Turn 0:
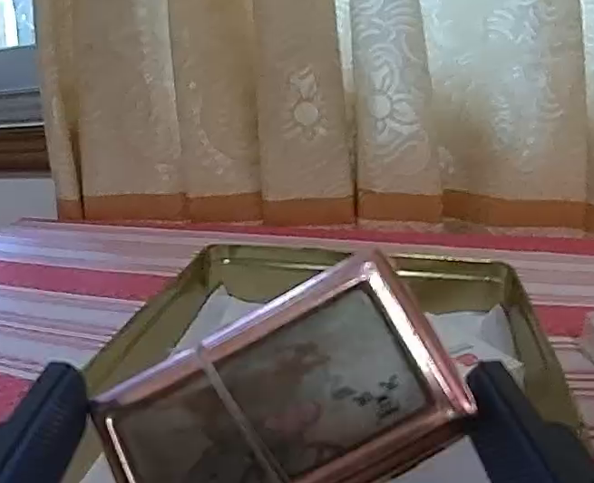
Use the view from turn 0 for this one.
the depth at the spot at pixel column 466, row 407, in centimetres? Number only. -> 9.9
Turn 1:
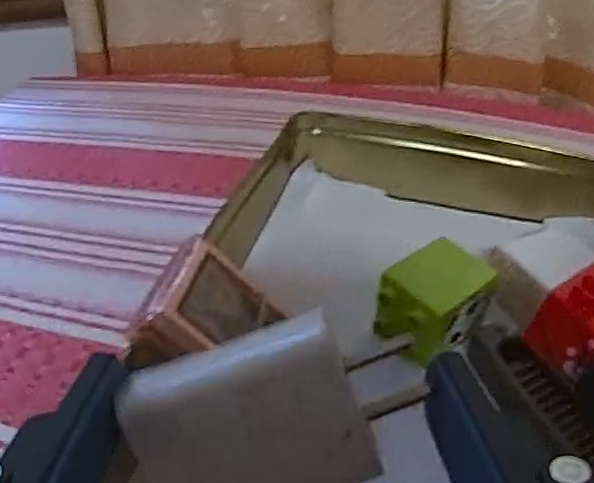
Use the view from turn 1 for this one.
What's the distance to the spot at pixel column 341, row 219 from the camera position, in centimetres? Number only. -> 28.2
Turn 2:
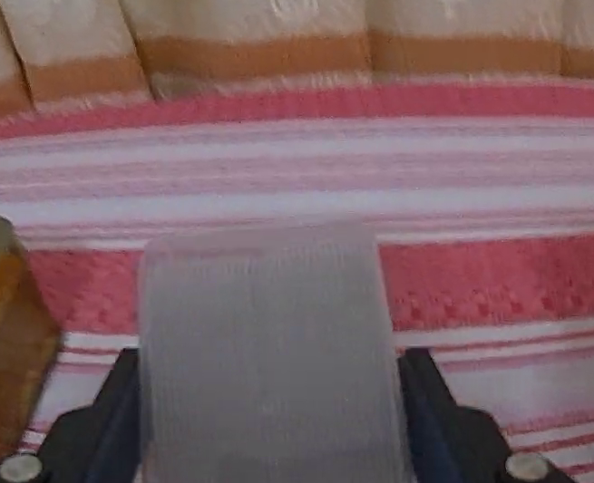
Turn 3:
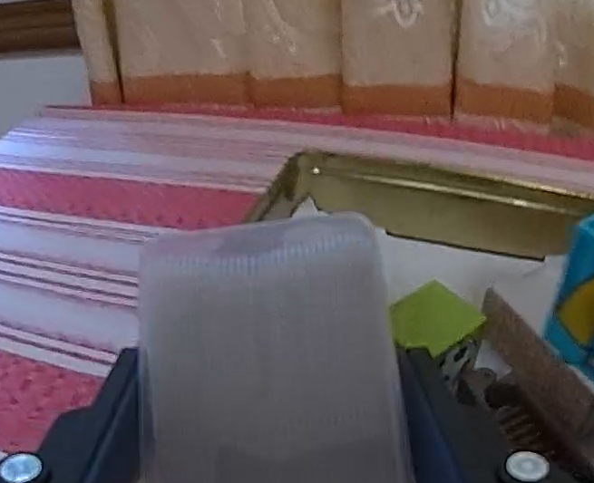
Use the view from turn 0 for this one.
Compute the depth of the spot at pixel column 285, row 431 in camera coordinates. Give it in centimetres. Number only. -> 10.1
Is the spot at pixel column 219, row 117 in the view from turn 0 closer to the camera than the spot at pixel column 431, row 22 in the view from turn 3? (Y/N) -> N
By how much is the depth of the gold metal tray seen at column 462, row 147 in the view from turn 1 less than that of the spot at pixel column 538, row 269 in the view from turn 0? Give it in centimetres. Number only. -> 17.7
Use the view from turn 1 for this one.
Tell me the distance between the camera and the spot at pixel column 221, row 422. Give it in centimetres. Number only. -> 10.2
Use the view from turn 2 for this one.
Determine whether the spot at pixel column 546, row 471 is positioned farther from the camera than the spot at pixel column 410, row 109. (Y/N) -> N
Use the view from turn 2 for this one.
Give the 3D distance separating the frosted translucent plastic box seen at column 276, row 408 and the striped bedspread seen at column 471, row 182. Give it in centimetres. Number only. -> 20.9
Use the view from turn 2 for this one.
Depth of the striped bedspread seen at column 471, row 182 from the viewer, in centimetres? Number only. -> 27.8
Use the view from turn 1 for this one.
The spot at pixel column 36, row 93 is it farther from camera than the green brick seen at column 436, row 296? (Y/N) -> Y
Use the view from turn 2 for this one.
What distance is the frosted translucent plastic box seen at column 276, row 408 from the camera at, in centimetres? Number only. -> 10.3
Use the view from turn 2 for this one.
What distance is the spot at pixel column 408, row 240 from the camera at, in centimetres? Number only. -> 24.4
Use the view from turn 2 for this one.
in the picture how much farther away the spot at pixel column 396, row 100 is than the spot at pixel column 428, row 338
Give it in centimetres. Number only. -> 15.8
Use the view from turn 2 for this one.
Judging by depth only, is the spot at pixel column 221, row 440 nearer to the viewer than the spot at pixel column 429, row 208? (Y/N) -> Y
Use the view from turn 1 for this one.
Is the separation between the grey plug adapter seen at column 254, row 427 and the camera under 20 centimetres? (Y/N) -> Y
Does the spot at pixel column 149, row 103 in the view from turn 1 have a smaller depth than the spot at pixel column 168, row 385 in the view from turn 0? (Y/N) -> N
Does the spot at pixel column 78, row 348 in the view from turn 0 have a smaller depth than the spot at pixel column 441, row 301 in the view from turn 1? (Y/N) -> N
